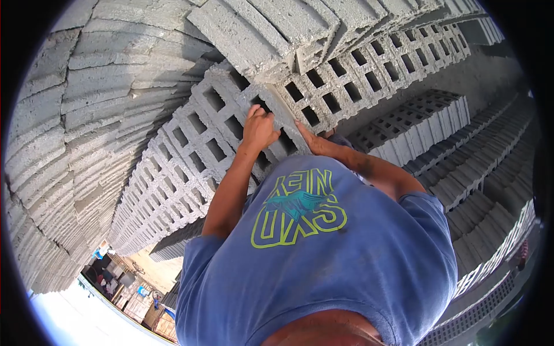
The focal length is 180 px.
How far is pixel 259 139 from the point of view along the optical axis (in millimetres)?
435

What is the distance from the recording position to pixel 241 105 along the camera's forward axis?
1.507 ft

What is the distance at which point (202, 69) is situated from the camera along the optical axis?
0.517 metres

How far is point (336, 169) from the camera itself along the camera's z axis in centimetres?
36.5

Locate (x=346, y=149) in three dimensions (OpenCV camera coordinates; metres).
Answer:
(0.194, -0.092, 0.456)

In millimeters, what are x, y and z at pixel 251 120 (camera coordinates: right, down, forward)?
(-64, -165, 446)

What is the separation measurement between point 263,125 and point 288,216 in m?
0.282

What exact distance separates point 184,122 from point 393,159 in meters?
1.032

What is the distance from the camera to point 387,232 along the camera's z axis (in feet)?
0.549

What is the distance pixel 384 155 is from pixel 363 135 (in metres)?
0.270

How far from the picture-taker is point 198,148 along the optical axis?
0.560 metres

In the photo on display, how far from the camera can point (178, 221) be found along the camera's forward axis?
0.783 m

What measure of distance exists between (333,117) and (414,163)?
87.2cm

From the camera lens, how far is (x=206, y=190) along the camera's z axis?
25.29 inches

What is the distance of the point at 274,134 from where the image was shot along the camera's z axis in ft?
1.513

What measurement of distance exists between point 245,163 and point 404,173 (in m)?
0.373

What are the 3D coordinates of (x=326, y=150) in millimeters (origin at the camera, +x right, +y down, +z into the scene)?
(142, -93, 486)

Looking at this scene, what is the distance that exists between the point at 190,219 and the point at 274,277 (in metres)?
0.713
